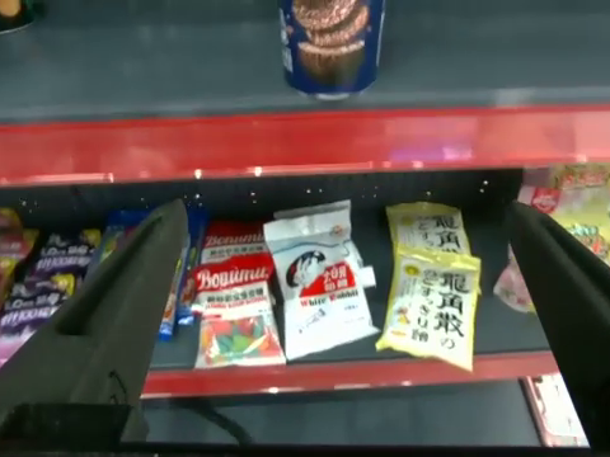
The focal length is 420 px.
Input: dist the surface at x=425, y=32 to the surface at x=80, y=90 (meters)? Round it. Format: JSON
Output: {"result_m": 0.27}
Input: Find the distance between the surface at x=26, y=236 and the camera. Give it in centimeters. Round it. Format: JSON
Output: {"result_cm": 75}
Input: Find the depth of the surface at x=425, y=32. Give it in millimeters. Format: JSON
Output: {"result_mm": 338}
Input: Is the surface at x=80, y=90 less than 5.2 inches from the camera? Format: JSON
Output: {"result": false}
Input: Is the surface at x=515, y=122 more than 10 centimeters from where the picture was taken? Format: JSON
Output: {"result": true}
